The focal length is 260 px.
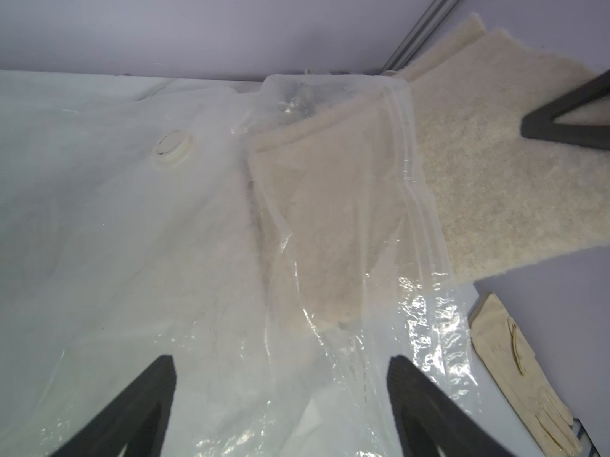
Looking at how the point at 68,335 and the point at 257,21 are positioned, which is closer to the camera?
the point at 68,335

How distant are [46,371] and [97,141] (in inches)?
8.65

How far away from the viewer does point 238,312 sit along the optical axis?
0.285m

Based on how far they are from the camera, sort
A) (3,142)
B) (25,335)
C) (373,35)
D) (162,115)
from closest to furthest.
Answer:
(25,335) < (3,142) < (162,115) < (373,35)

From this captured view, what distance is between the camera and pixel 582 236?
0.202m

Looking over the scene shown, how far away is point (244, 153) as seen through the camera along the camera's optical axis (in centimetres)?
36.8

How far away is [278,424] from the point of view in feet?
0.865

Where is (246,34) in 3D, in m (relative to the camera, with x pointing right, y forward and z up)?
(-0.086, 0.365, 0.265)

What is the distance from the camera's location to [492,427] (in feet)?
1.318

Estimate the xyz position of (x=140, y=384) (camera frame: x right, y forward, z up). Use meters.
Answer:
(-0.050, 0.075, -0.045)

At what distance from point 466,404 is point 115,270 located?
18.46 inches

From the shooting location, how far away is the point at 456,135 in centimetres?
25.7

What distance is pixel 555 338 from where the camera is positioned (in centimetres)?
50.6

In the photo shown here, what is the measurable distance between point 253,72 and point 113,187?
11.34 inches

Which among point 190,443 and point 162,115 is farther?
point 162,115

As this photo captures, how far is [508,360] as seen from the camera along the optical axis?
1.540 feet
